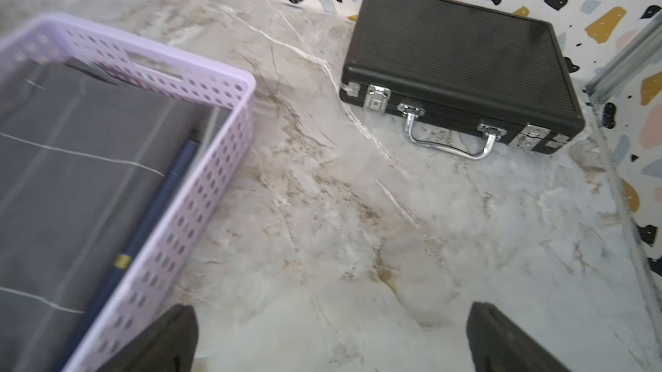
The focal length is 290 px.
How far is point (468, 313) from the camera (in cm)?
27.7
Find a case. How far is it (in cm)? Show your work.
Location: (458, 49)
Endpoints: (346, 53), (581, 107)
Span in the image = √((581 - 346)² + (107 - 53)²) = 241 px
Physical span ≈ 29.0 cm
Distance = focal length · physical span / span in the image = 290 · 29.0 / 241 = 34.9 cm
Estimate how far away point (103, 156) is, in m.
0.24
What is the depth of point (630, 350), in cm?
27.2
